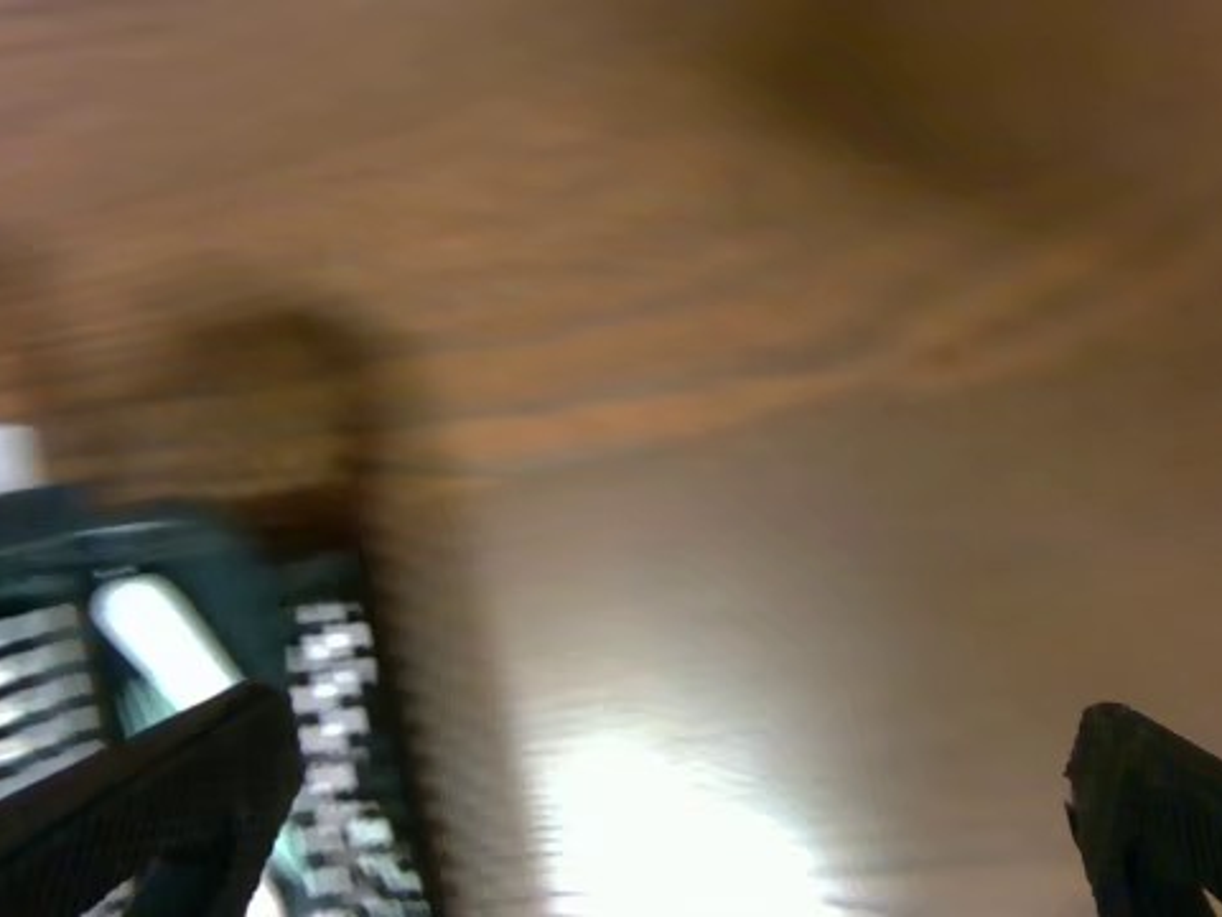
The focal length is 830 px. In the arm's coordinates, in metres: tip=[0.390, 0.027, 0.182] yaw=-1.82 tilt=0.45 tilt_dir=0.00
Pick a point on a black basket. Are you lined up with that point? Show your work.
Black basket: at (126, 689)
Where the gripper would land: (745, 558)
Error right in the image ≈ -0.229 m
Error up in the image ≈ -0.053 m
Image right, in the arm's axes = (cos(yaw), sin(yaw)) = (cos(-1.82), sin(-1.82)) = (-0.247, -0.969)
Image up, in the arm's axes = (-sin(yaw), cos(yaw)) = (0.969, -0.247)
Move = error right × image right + error up × image up = -0.229 × (-0.247, -0.969) + (-0.053) × (0.969, -0.247) = (0.005, 0.235) m
New position = tip + move = (0.390, 0.027) + (0.005, 0.235) = (0.395, 0.262) m
Distance to move = √(0.005² + 0.235²) = 0.235 m
Lined up (within 0.02 m)? 0.235 ≥ 0.02, so no
